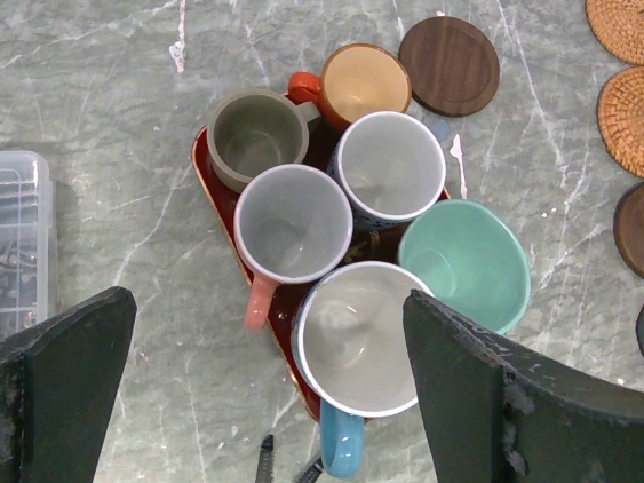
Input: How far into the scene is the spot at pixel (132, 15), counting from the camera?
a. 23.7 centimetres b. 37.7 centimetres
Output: b. 37.7 centimetres
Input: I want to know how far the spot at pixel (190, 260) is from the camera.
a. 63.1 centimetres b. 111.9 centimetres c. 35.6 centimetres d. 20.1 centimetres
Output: c. 35.6 centimetres
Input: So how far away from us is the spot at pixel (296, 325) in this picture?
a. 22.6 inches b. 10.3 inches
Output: b. 10.3 inches
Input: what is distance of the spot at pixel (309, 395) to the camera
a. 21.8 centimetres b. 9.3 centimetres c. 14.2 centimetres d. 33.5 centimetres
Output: d. 33.5 centimetres
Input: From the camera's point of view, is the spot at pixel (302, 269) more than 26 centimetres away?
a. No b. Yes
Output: b. Yes
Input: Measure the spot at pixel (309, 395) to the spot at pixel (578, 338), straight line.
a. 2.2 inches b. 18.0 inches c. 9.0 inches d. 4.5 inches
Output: c. 9.0 inches
